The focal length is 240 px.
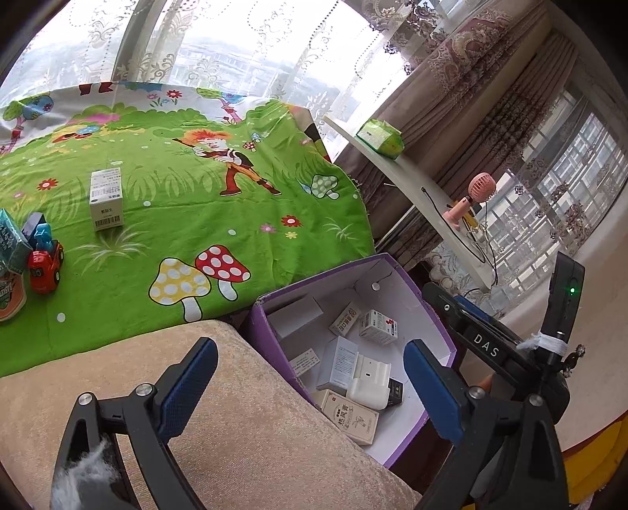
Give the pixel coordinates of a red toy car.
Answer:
[45,266]

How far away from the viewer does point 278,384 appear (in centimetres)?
17.3

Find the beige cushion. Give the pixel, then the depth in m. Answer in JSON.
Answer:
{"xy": [234, 412], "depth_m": 0.123}

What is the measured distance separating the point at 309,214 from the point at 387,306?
243 millimetres

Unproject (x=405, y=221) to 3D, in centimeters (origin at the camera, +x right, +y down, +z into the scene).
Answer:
(36.9, -19.1, 86.7)

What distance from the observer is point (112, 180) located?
0.190 meters

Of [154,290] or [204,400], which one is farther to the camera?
[154,290]

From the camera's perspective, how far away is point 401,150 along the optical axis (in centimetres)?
66.2

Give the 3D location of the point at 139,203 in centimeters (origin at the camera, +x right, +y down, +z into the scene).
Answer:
(-21.3, -8.5, 24.1)

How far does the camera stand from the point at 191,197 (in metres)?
0.297

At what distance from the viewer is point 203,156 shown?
373mm

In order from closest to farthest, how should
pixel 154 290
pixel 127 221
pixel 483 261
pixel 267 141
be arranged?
1. pixel 154 290
2. pixel 127 221
3. pixel 267 141
4. pixel 483 261

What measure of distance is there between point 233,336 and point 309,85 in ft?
2.601

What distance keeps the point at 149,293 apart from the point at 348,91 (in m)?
0.860

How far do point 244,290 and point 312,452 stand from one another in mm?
176

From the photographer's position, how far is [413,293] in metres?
0.432

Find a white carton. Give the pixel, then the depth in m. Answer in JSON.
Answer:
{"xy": [106, 204], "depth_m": 0.176}

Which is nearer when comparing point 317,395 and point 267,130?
point 317,395

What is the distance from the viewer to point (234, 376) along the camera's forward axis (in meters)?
0.152

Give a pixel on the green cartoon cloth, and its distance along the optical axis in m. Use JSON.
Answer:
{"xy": [196, 219], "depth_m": 0.276}

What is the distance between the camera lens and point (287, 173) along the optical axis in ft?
1.401
